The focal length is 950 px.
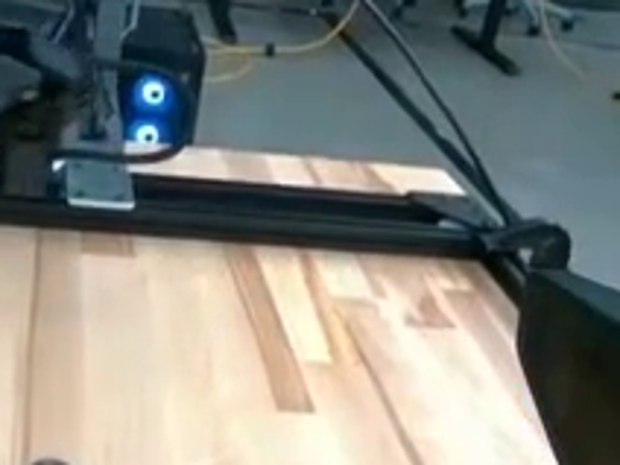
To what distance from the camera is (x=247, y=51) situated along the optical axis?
411.3 centimetres

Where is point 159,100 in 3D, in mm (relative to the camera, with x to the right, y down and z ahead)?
(-393, -341, 2432)

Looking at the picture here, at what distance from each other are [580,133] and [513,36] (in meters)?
1.33

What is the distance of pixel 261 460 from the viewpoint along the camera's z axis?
20.40 inches

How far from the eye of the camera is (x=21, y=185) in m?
0.69

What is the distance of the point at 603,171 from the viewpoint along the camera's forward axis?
12.146 feet

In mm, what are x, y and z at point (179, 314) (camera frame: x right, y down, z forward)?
(-87, 53, 628)

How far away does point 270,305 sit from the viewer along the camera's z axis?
66.5 centimetres

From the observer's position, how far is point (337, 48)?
444.6 cm

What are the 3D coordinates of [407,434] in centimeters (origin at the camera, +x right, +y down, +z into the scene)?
(5.2, 11.3, 56.9)

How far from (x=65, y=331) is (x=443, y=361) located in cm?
24.3

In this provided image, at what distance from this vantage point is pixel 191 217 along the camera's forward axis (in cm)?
73.0

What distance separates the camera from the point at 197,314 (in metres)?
0.63

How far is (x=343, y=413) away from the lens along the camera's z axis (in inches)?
22.54

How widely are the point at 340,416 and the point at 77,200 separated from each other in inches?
10.43

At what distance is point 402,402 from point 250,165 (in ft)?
1.10
